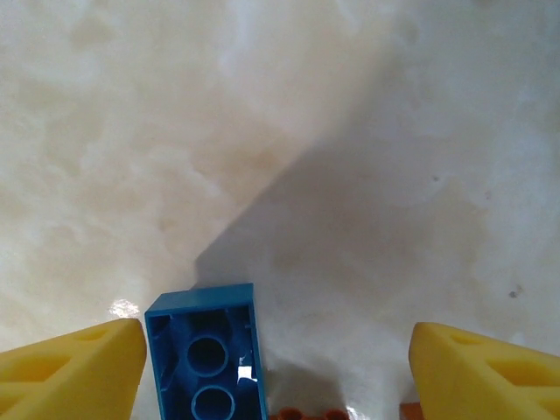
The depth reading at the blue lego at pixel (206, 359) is 0.106 metres.
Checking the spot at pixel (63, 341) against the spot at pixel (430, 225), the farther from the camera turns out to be the spot at pixel (430, 225).
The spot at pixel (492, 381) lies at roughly 0.062 metres from the camera.
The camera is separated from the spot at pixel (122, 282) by 0.121 metres.
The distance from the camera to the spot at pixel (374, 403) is 0.129 metres.
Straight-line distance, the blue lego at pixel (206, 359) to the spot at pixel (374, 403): 0.069 metres.
